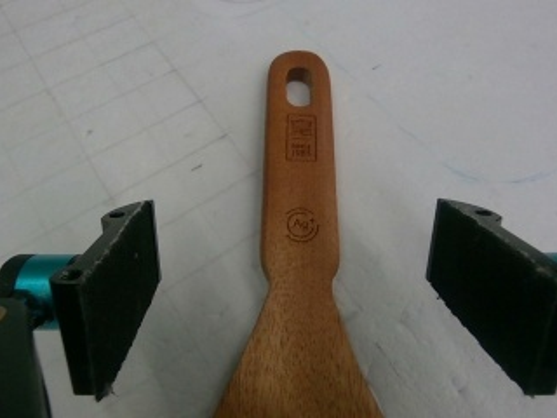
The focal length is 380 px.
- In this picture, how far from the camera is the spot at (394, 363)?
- 11.2 cm.
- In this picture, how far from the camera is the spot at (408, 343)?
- 11.5 cm.
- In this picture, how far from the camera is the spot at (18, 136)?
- 13.5 cm.
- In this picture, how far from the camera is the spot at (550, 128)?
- 15.3 cm.
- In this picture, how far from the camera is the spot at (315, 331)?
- 9.1 cm.
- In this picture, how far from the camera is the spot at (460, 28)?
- 17.4 cm.
